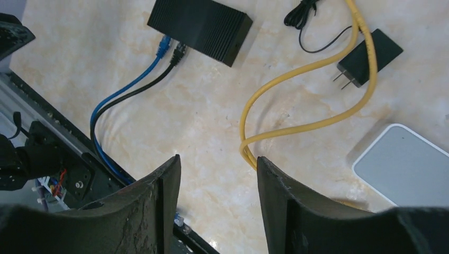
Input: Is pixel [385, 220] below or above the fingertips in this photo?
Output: below
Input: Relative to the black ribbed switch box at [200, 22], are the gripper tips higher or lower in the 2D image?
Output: lower
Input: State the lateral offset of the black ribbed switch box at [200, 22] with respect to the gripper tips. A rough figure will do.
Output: 3 cm left
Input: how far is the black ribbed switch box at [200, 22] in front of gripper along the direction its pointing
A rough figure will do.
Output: 22 cm
